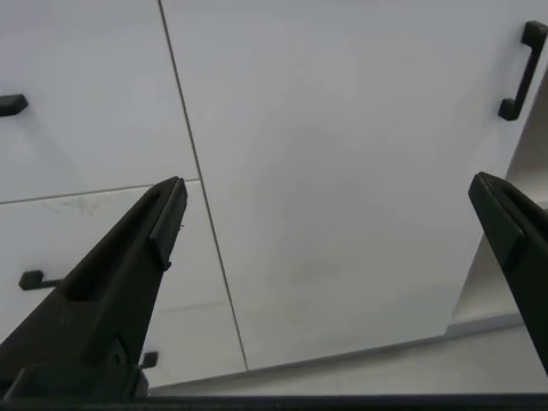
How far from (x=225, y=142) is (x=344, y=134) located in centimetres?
13.0

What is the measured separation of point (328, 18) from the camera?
0.336 metres

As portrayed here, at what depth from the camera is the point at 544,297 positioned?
0.288ft

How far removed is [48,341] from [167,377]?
667 mm

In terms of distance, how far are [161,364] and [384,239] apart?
1.408 ft

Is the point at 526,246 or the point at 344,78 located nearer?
the point at 526,246

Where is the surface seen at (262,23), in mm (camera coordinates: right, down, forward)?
(-10, -162, 334)

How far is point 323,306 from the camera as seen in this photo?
0.590 metres

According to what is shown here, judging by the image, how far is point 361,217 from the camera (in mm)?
485

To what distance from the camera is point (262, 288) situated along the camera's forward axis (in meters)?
0.547

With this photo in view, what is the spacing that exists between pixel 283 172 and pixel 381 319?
1.167 feet

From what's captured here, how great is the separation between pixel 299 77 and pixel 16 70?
254mm

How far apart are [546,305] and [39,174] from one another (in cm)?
45.6

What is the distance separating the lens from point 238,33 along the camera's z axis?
338 millimetres

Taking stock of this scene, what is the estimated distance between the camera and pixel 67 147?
39.5 centimetres

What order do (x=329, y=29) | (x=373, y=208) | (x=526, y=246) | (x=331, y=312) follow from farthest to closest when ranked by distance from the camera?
(x=331, y=312) > (x=373, y=208) > (x=329, y=29) > (x=526, y=246)

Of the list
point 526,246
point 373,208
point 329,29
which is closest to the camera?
point 526,246

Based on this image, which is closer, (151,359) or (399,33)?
(399,33)

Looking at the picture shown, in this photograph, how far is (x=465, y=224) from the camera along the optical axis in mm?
516

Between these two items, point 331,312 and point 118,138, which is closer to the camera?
point 118,138

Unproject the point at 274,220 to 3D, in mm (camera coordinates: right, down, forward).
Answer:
(2, 19, 472)

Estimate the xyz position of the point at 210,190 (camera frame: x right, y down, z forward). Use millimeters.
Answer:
(-72, -18, 436)

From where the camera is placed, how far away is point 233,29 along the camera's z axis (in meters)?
0.335
